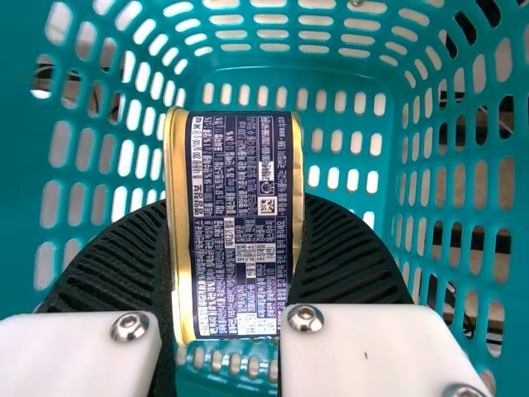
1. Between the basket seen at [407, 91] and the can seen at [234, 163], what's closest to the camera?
the can
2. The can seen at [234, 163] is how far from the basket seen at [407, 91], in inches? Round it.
approx. 9 inches
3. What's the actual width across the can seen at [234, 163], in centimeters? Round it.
approx. 5 centimeters
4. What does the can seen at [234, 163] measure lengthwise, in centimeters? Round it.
approx. 8 centimeters
